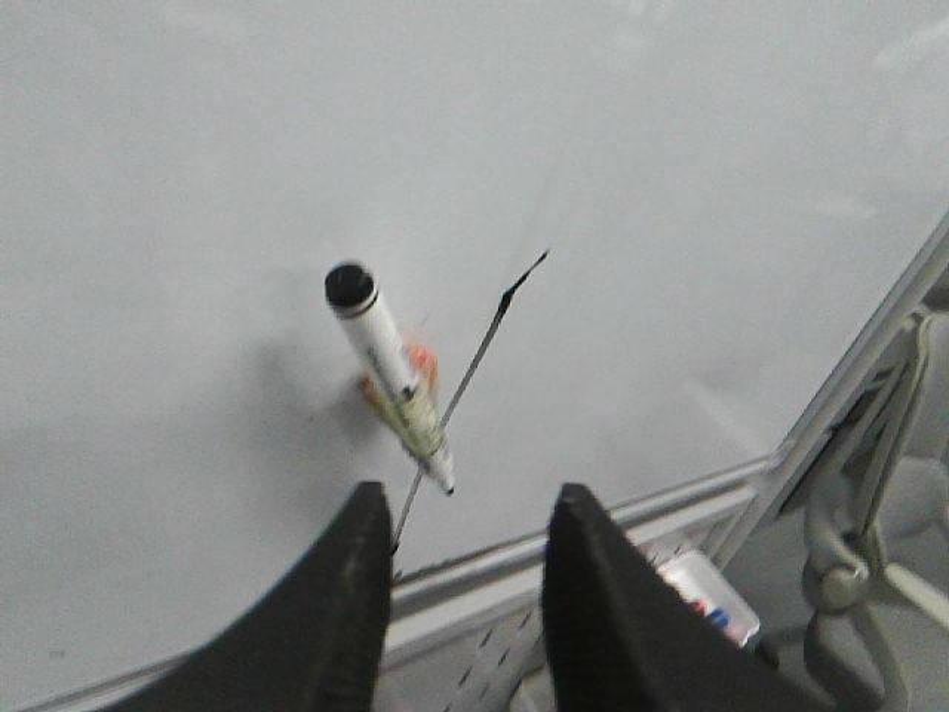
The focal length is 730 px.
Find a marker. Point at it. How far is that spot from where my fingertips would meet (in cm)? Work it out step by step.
Where the fingertips would meet: pixel (472, 534), depth ≈ 11.6 cm
Marker: pixel (407, 399), depth ≈ 25.3 cm
Forward = object depth - fingertip depth = 25.3 - 11.6 = 13.7 cm
Right of the fingertips ≈ -2.3 cm
Down from the fingertips ≈ -0.8 cm
Straight-line distance = √(forward² + right² + down²) = √(13.7² + (-2.3)² + (-0.8)²) = 13.9 cm
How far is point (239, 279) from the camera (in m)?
0.21
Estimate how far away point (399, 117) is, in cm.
21.3
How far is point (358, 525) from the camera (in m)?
0.10
